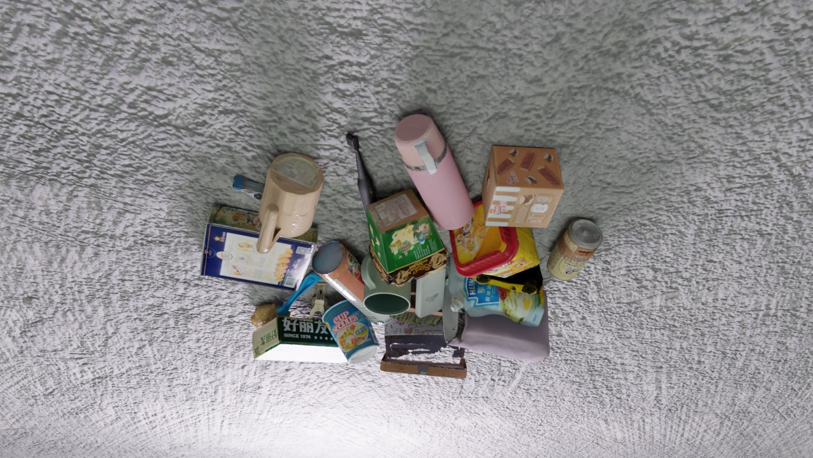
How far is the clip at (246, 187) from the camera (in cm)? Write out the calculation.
Opposite edges: (233, 180), (263, 192)
Physical size across the view ~ 5.0 cm
Size in pixels = sqrt((263 - 233)**2 + (192 - 180)**2) = 32 px
Focal length ~ 580 px
Distance from the camera = focal length * physical size / size in pixels = 580 * 5.0 / 32 = 90.6 cm
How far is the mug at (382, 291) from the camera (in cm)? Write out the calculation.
Opposite edges: (369, 254), (369, 310)
Physical size across the view ~ 9.9 cm
Size in pixels = 310 - 254 = 56 px
Distance from the camera = focal length * physical size / size in pixels = 580 * 9.9 / 56 = 102.5 cm
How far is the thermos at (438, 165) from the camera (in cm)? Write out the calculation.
Opposite edges: (406, 115), (462, 227)
Physical size across the view ~ 17.5 cm
Size in pixels = sqrt((462 - 406)**2 + (227 - 115)**2) = 125 px
Distance from the camera = focal length * physical size / size in pixels = 580 * 17.5 / 125 = 81.2 cm
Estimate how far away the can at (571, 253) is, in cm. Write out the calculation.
Opposite edges: (593, 222), (553, 277)
Physical size across the view ~ 11.5 cm
Size in pixels = sqrt((593 - 553)**2 + (277 - 222)**2) = 68 px
Distance from the camera = focal length * physical size / size in pixels = 580 * 11.5 / 68 = 98.1 cm
